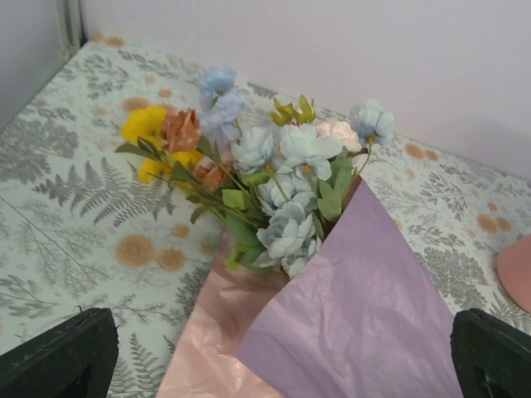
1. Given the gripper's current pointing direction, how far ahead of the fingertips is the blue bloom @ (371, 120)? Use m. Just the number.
0.360
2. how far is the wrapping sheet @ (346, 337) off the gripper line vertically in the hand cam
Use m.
down: 0.203
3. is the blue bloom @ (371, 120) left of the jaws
no
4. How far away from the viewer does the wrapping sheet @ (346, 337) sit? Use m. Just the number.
0.354
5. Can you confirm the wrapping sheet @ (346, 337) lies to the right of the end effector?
yes
